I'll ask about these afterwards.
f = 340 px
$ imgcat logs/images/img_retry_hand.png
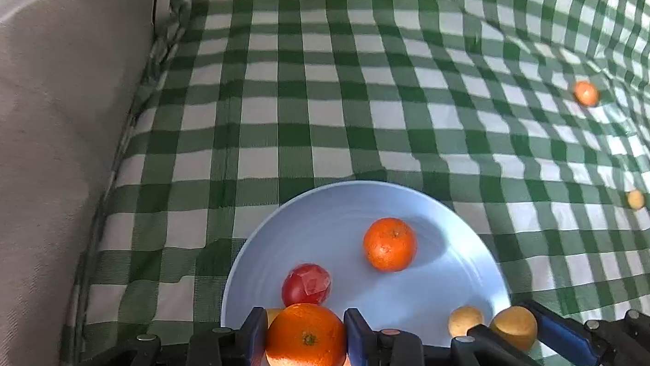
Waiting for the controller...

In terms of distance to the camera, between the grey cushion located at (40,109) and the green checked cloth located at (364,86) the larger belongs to the green checked cloth.
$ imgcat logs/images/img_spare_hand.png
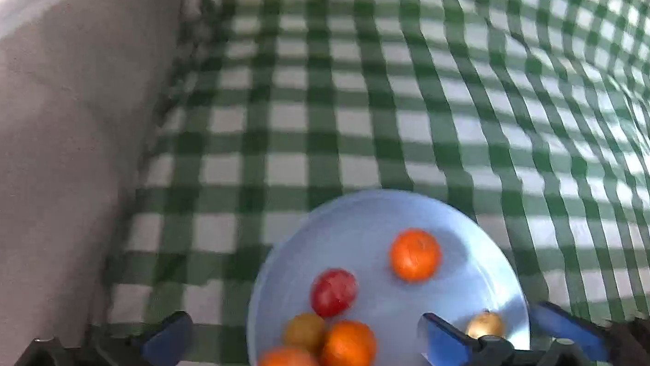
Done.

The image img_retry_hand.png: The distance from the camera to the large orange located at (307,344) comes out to 0.125 m.
